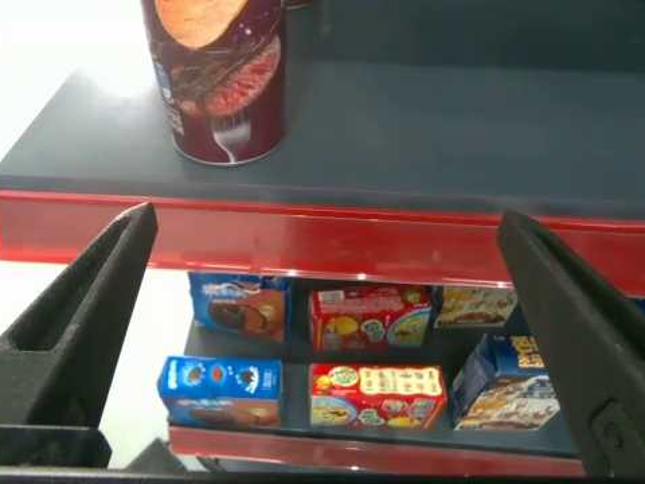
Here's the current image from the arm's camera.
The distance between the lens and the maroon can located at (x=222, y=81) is 20.1 cm.
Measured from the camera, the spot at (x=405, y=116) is 26.7 cm away.
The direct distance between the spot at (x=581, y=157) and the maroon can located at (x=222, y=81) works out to 19.5 cm.
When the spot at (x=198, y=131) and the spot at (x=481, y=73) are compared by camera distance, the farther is the spot at (x=481, y=73).
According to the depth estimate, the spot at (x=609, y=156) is 25.1 cm from the camera.
